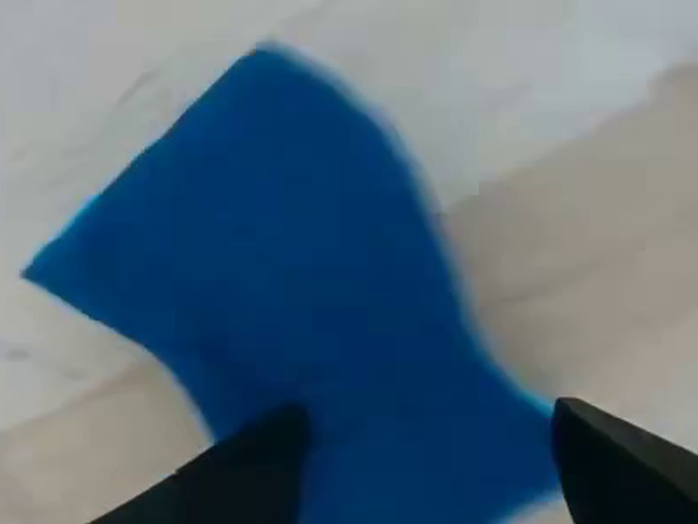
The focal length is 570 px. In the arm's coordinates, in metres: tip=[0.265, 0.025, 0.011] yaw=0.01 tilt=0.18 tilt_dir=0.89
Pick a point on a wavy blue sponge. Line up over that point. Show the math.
Wavy blue sponge: pixel (281, 333)
Going straight down, the gripper lands at: (418, 407)
Offset right in the image ≈ -0.027 m
Offset up in the image ≈ 0.016 m
Image right, in the arm's axes = (cos(yaw), sin(yaw)) = (cos(0.01), sin(0.01)) = (1.000, 0.010)
Image up, in the arm's axes = (-sin(yaw), cos(yaw)) = (-0.010, 1.000)
Move = offset right * image right + offset up * image up = -0.027 * (1.000, 0.010) + 0.016 * (-0.010, 1.000) = (-0.027, 0.016) m
Goal = tip + move = (0.265, 0.025) + (-0.027, 0.016) = (0.238, 0.041) m
Distance to move = sqrt((-0.027)^2 + 0.016^2) = 0.031 m
Lined up to begin with (within 0.02 m)? 0.031 >= 0.02, so no
